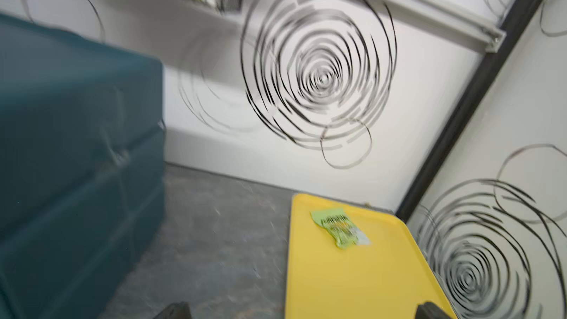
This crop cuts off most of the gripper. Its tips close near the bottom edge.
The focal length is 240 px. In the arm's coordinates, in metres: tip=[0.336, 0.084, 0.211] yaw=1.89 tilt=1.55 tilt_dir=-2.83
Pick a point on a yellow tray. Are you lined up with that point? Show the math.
Yellow tray: pixel (345, 299)
Where the gripper would land if lowered straight down: below the picture
Gap right in the picture ≈ 0.104 m
Gap up in the picture ≈ 0.172 m
Picture right, in the arm's axes = (cos(yaw), sin(yaw)) = (cos(1.89), sin(1.89)) = (-0.314, 0.949)
Picture up, in the arm's axes = (-sin(yaw), cos(yaw)) = (-0.949, -0.314)
Move = gap right · picture right + gap up · picture up = 0.104 · (-0.314, 0.949) + 0.172 · (-0.949, -0.314) = (-0.196, 0.045) m
Goal = tip + move = (0.336, 0.084) + (-0.196, 0.045) = (0.140, 0.129) m
Length of the move = √((-0.196)² + 0.045²) = 0.201 m
Lined up (within 0.02 m)? 0.201 ≥ 0.02, so no
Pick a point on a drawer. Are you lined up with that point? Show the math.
Drawer: pixel (54, 152)
Where the gripper would land if lowered straight down: below the picture
Gap right in the picture ≈ -0.166 m
Gap up in the picture ≈ 0.082 m
Picture right, in the arm's axes = (cos(yaw), sin(yaw)) = (cos(1.89), sin(1.89)) = (-0.314, 0.949)
Picture up, in the arm's axes = (-sin(yaw), cos(yaw)) = (-0.949, -0.314)
Move = gap right · picture right + gap up · picture up = -0.166 · (-0.314, 0.949) + 0.082 · (-0.949, -0.314) = (-0.026, -0.183) m
Goal = tip + move = (0.336, 0.084) + (-0.026, -0.183) = (0.310, -0.099) m
Length of the move = √((-0.026)² + (-0.183)²) = 0.185 m
Lined up (within 0.02 m)? 0.185 ≥ 0.02, so no
